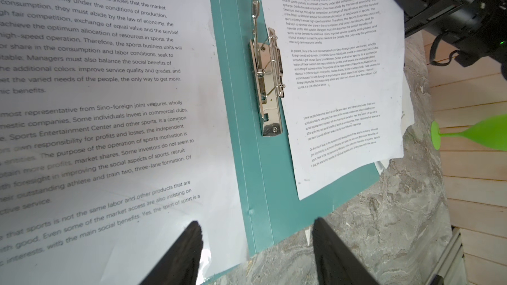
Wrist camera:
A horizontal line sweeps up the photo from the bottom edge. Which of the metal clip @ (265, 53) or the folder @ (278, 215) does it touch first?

the folder

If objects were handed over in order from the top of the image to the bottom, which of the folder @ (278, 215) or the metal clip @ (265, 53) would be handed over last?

the folder

